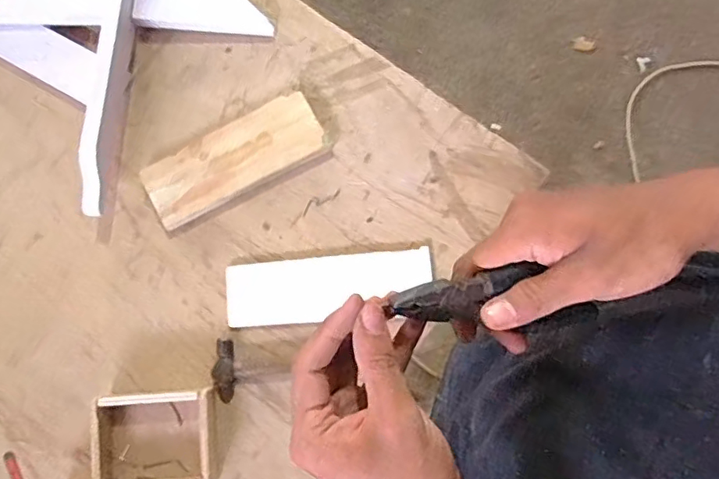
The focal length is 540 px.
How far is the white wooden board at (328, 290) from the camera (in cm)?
62.7
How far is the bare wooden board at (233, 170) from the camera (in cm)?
65.9
